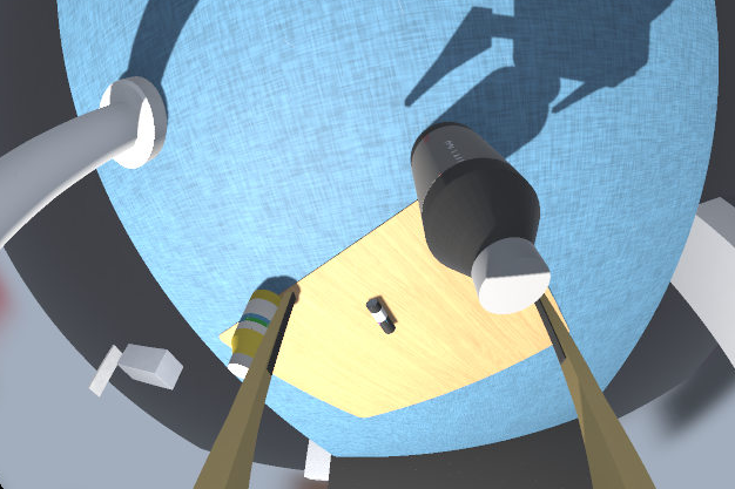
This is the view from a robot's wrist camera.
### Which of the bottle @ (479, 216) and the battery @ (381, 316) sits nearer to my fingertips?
bottle

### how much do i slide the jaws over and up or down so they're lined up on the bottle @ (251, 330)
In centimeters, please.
left 14.8; down 13.7

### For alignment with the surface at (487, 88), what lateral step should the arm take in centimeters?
right 6.4

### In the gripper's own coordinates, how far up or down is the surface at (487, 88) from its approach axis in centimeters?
up 7.2

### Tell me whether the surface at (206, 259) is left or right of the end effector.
left

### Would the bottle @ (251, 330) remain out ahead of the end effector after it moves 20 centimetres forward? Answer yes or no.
no

